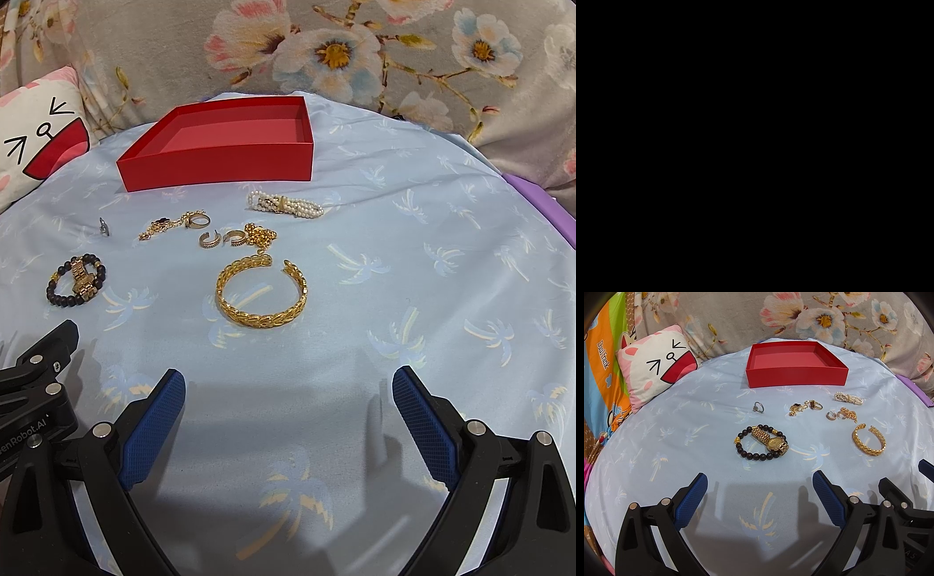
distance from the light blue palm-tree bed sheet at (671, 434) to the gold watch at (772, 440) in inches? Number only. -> 7.4
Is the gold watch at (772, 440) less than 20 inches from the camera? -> Yes.
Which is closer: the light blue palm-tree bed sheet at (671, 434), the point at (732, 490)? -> point at (732, 490)
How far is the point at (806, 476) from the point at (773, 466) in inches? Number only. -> 1.6
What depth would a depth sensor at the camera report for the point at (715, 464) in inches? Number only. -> 6.4
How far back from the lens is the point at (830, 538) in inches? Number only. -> 3.2
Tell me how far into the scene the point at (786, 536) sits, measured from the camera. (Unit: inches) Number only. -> 3.7
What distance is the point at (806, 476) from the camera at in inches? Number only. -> 5.3
